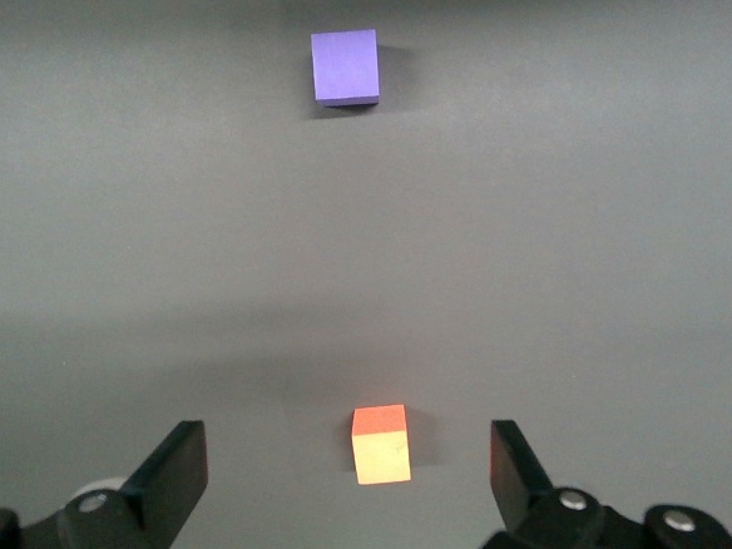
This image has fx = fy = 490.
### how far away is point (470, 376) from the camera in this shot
about 22.9 inches

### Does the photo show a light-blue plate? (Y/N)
N

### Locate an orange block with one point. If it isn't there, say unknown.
(381, 443)

